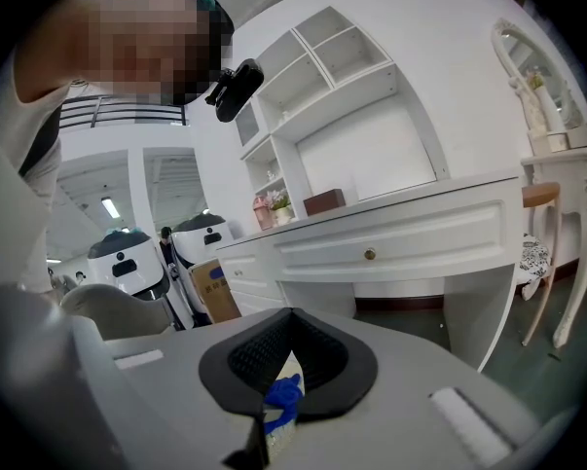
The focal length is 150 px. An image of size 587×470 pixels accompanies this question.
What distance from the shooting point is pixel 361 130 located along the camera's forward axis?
66.7 cm

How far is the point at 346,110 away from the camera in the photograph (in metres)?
0.638

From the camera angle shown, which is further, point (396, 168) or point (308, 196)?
point (308, 196)

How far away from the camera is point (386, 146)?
0.619 m

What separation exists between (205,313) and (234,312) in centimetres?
32.6

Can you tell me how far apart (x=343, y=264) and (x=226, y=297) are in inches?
36.64

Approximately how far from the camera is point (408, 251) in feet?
0.726

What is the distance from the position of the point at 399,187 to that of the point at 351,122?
45.6cm

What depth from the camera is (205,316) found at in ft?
3.533

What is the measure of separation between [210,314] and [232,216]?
1.077m

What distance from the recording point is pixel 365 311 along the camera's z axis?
92.8cm

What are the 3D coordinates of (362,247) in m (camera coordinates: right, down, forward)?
(0.135, 0.025, 0.271)

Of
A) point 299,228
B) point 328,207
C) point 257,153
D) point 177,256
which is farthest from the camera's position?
point 177,256

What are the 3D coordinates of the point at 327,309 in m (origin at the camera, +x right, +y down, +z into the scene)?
(0.165, 0.365, 0.661)

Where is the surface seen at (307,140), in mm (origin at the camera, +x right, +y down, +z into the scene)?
(90, -626, 869)

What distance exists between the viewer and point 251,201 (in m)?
1.333

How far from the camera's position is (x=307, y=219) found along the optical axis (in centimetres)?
32.7

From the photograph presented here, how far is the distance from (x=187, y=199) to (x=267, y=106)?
463.0 centimetres

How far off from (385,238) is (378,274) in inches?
3.02

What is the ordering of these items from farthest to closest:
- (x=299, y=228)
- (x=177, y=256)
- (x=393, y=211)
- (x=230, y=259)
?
(x=177, y=256) > (x=230, y=259) > (x=299, y=228) > (x=393, y=211)

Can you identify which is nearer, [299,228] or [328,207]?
[299,228]

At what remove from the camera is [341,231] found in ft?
0.946
